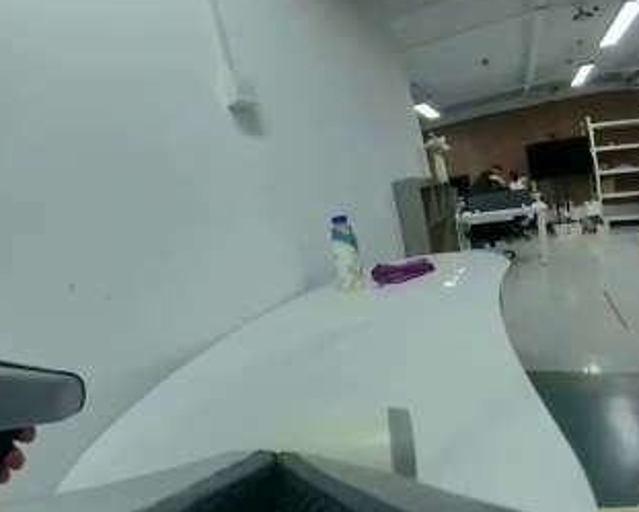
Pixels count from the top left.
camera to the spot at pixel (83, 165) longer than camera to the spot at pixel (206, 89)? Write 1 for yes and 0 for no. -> 0
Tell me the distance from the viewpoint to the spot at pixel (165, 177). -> 59.6cm
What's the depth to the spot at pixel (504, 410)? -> 28.0cm
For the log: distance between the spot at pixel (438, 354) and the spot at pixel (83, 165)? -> 66.3cm
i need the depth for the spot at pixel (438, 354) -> 42.2cm
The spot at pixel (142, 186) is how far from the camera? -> 55.2cm
